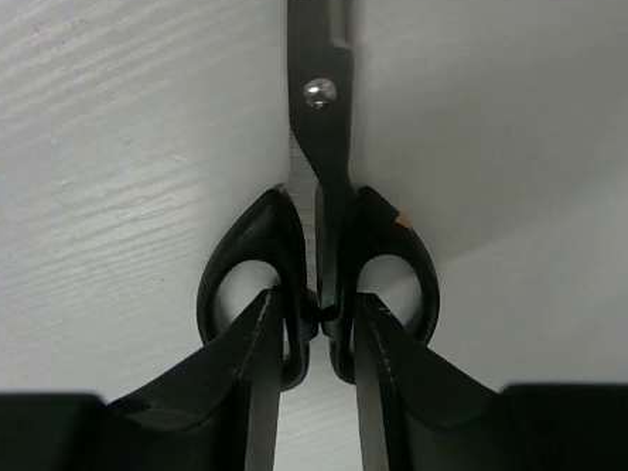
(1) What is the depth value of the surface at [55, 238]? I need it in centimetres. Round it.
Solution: 14 cm
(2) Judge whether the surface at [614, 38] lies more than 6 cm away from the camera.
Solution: yep
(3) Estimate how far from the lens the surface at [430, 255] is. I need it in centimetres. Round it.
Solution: 15 cm
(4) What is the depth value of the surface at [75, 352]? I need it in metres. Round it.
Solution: 0.16 m
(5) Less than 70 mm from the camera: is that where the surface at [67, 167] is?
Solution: nope
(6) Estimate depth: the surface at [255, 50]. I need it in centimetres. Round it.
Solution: 12 cm
